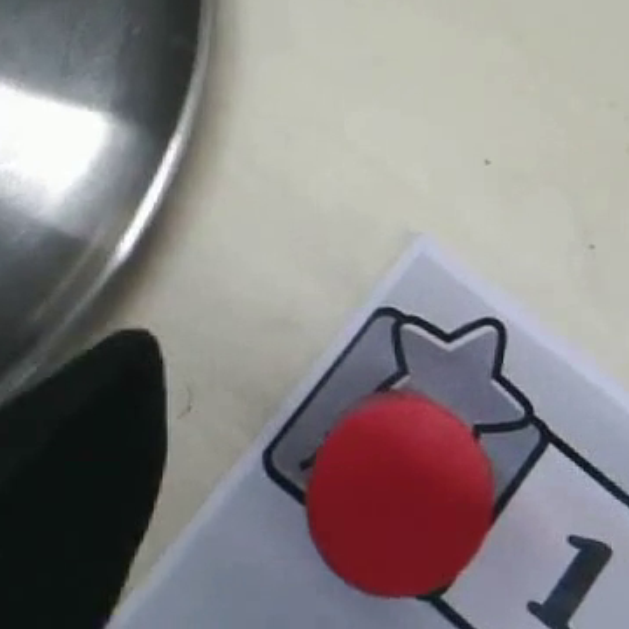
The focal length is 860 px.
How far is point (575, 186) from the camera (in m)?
0.228
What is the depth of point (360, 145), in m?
0.229
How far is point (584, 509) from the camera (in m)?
0.209
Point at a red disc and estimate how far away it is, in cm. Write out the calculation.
Position in the image: (400, 495)
Edges: (340, 576), (458, 418)
Span in the image = √((458 − 340)² + (576 − 418)²) = 197 px
True span ≈ 3.4 cm
Distance from the camera = focal length × true span ÷ span in the image = 860 × 3.4 ÷ 197 = 14.8 cm
